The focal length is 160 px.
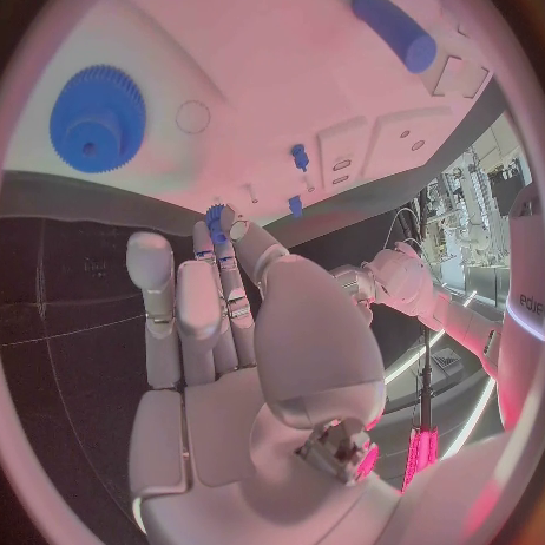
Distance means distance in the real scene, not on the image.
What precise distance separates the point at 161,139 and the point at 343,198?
34.0 centimetres

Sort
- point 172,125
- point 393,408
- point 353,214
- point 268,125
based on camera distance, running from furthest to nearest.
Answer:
point 393,408 → point 353,214 → point 268,125 → point 172,125

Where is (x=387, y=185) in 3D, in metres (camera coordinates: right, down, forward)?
(0.262, -0.157, 0.288)

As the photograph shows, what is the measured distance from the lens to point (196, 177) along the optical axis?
0.138 metres

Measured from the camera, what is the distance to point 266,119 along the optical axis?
102 mm

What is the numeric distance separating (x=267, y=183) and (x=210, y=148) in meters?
0.094

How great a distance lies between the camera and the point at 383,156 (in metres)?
0.165

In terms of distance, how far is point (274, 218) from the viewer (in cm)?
32.9

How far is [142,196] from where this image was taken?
124 mm

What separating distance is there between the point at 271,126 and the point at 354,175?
15.7 cm

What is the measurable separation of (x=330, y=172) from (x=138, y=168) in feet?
0.703

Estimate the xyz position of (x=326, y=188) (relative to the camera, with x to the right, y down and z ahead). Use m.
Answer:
(0.085, -0.106, 0.230)

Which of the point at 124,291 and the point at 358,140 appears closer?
the point at 358,140

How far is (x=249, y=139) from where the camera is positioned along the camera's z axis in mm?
118

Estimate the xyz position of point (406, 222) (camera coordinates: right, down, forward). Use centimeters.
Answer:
(66.1, -19.6, 61.1)

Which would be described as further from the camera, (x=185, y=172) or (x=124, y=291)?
(x=124, y=291)

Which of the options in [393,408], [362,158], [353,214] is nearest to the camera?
[362,158]

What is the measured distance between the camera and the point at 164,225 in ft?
0.651

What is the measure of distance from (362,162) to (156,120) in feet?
0.784

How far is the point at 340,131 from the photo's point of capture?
0.401 ft

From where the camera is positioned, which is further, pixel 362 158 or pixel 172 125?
pixel 362 158

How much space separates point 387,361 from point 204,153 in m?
1.641

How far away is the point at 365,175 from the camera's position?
0.700 ft
